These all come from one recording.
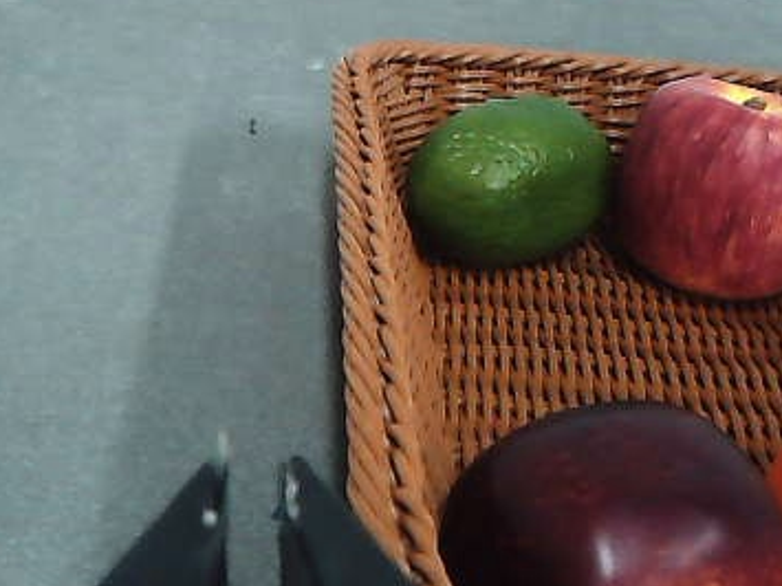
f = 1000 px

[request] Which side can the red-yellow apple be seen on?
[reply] right
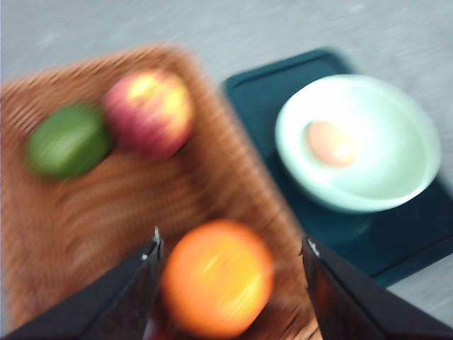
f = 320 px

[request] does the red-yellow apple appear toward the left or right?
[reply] left
